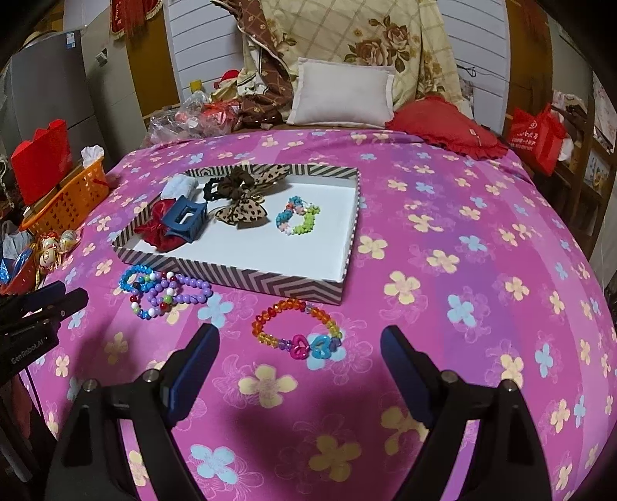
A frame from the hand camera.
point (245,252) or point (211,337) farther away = point (245,252)
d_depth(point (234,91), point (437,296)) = 0.613 m
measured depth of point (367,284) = 0.232 m
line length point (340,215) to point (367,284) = 0.118 m
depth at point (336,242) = 0.276 m
